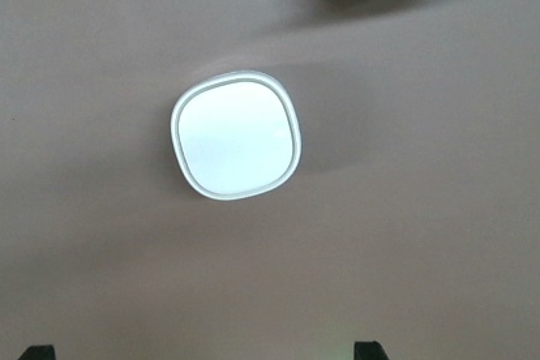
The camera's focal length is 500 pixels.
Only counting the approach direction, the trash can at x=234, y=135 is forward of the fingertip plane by 38.3 centimeters.
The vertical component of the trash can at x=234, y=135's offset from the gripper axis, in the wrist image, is 3.6 centimeters up.
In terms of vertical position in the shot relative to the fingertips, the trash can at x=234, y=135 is further up.
